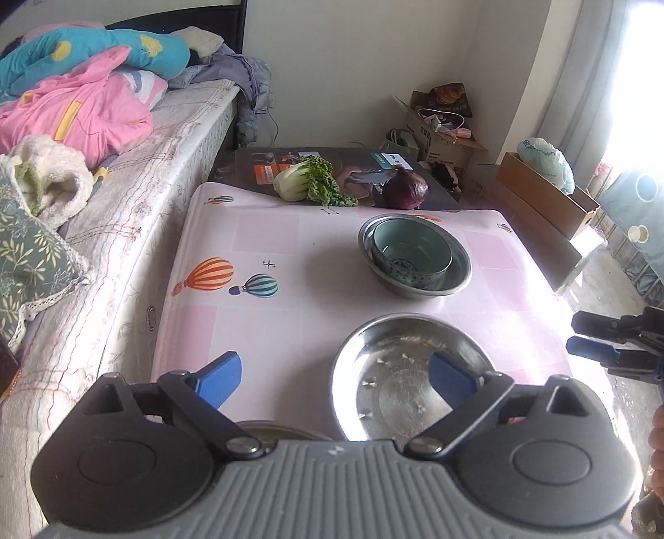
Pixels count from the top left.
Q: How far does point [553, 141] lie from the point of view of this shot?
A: About 3.9 ft
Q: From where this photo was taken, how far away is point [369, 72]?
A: About 4.9 ft
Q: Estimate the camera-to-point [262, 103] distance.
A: About 4.2 ft
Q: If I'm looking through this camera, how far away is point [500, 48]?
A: About 3.7 ft
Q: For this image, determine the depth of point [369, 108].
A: About 5.5 ft
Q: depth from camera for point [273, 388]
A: About 1.0 ft
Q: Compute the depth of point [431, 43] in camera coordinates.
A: About 4.5 ft
